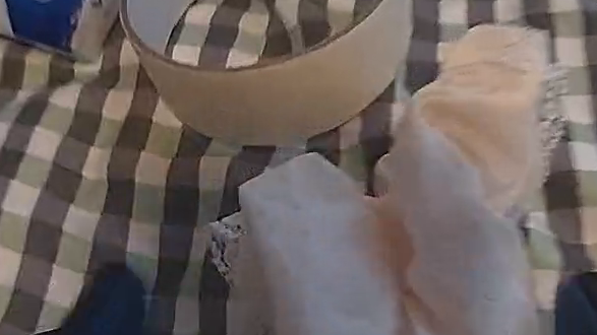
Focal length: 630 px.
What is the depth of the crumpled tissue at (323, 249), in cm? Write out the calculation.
True span ≈ 5.7 cm
Endpoints: (213, 246), (527, 255)
Span in the image = √((527 − 213)² + (255 − 246)²) = 314 px
Depth = focal length × true span / span in the image = 630 × 5.7 / 314 = 11.4 cm
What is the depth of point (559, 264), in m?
0.148
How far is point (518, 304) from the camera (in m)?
0.106
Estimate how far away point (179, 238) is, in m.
0.157
